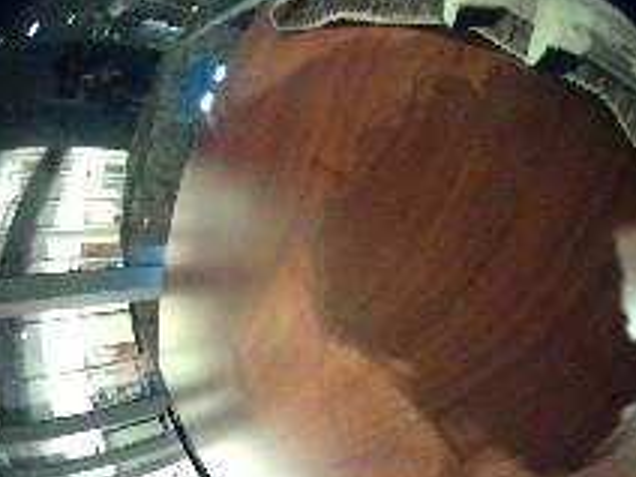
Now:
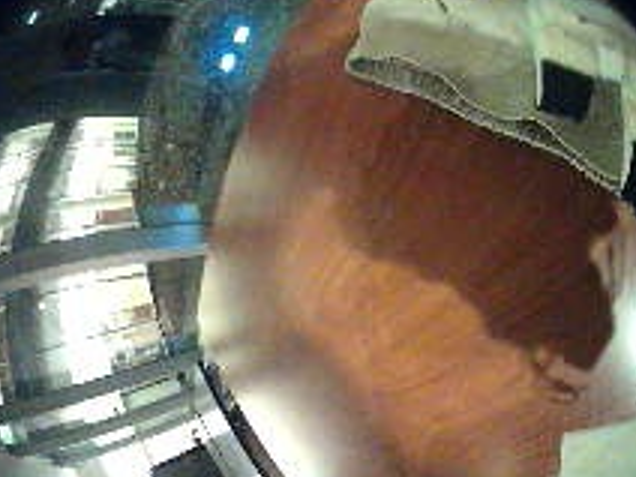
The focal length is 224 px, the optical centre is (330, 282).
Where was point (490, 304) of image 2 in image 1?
[405, 395]
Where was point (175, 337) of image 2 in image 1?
[156, 378]
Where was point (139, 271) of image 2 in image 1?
[121, 308]
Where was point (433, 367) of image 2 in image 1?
[349, 458]
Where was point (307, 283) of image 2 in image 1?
[231, 346]
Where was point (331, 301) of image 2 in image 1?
[250, 368]
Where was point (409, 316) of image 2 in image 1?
[317, 397]
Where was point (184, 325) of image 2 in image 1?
[158, 368]
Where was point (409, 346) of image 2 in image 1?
[322, 431]
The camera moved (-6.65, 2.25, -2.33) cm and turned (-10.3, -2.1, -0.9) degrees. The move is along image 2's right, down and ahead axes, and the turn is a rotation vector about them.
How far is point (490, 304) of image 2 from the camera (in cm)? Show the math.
In image 1: (405, 395)
Lens distortion: too large to triangulate
Estimated depth ~ 12.9 cm
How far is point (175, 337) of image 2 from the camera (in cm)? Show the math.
In image 1: (156, 378)
Lens distortion: too large to triangulate
Estimated depth ~ 172.6 cm
